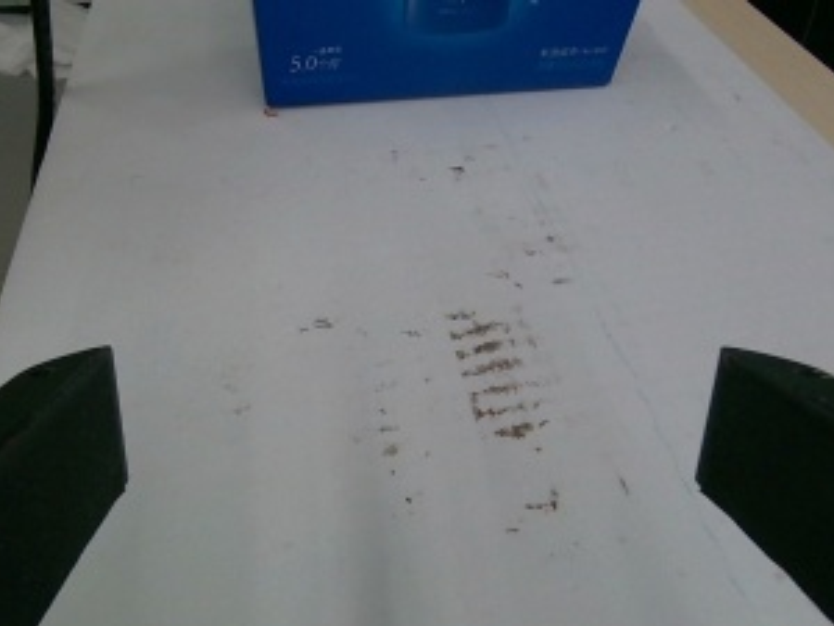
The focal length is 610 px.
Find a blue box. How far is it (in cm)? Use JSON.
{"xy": [348, 48], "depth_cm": 38.3}
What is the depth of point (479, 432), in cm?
25.9
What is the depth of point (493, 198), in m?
0.354
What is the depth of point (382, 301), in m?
0.305
